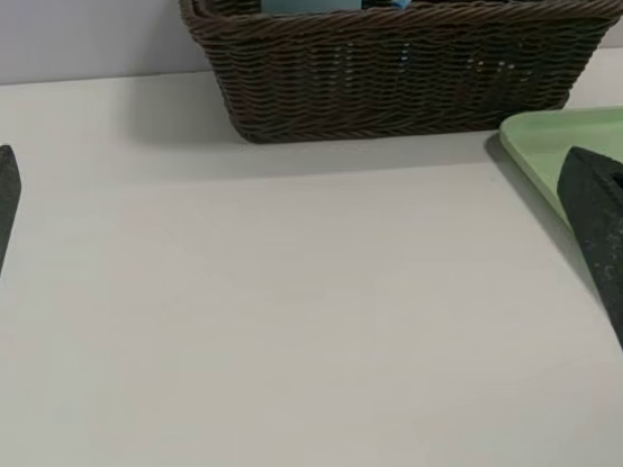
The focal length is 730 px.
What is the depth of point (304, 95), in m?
0.482
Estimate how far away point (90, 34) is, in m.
0.639
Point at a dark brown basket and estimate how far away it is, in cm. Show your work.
Pixel: (380, 70)
Opposite edges: (203, 47), (612, 24)
Apparent size = sqrt((612 - 203)**2 + (47 - 24)**2) = 410 px
True size ~ 25.3 cm
Depth = focal length * true size / apparent size = 730 * 25.3 / 410 = 45.0 cm
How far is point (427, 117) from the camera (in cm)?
50.0
